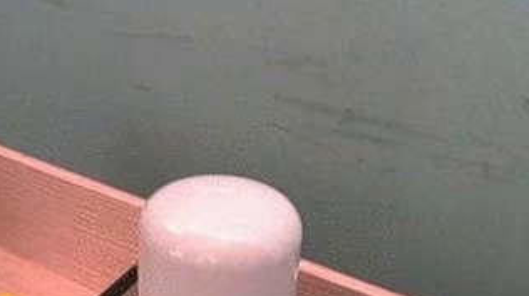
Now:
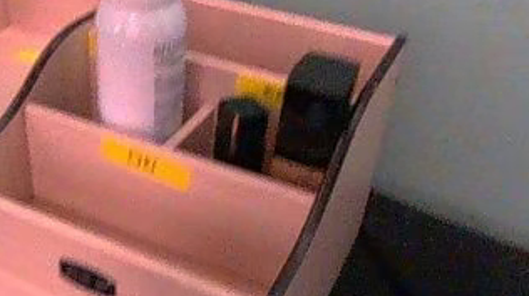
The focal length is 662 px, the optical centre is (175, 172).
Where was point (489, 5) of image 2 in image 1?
out of view
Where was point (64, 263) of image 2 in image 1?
out of view
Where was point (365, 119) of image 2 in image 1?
out of view
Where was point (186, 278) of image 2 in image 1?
out of view
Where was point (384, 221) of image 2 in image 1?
out of view
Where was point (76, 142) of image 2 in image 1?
out of view
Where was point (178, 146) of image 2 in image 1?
out of view
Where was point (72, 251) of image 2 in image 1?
out of view
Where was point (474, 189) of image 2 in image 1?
out of view
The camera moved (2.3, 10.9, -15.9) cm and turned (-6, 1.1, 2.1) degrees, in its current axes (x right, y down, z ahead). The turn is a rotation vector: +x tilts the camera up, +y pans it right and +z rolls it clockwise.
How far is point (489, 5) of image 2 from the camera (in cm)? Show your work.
Same point in image 1: out of view, so can't triangulate
Depth by eye: about 37.9 cm
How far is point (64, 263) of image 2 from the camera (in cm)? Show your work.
Same point in image 1: out of view, so can't triangulate
Depth by eye: about 29.9 cm
